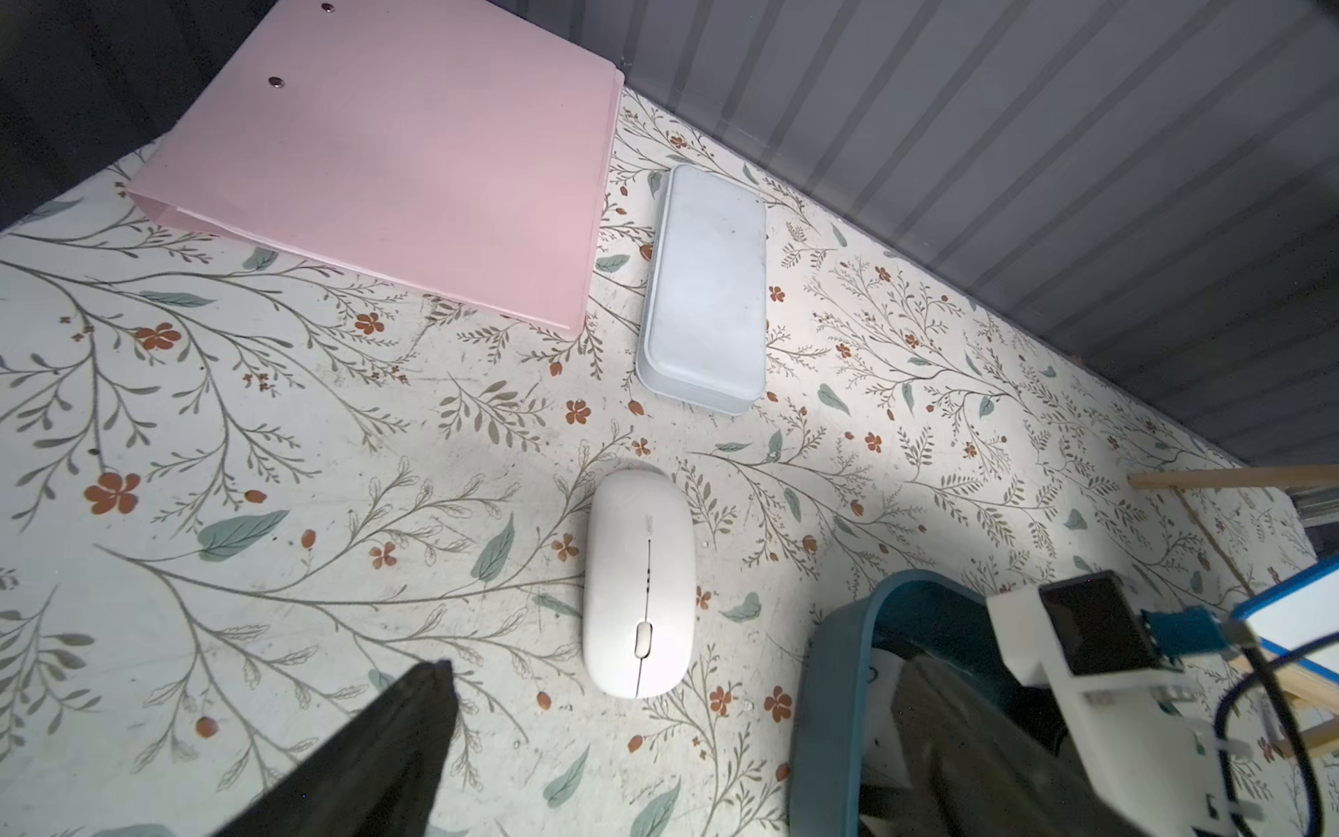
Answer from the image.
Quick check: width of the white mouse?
0.058 metres
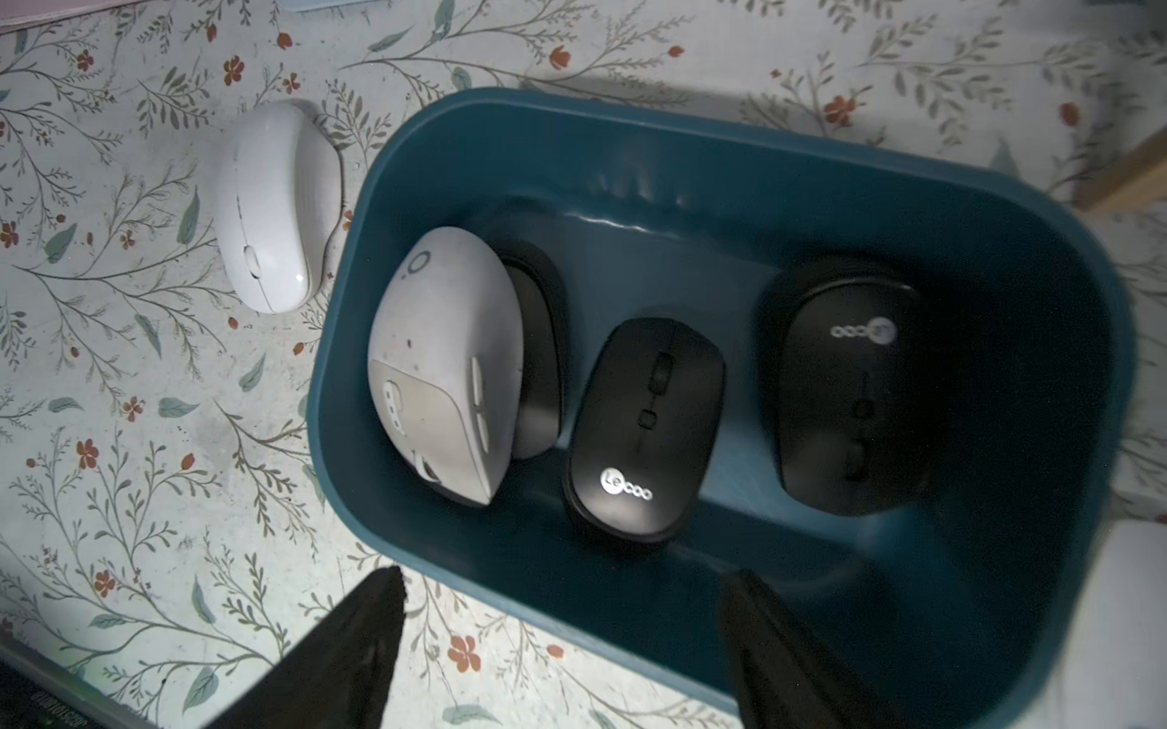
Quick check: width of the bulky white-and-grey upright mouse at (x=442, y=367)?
0.059 metres
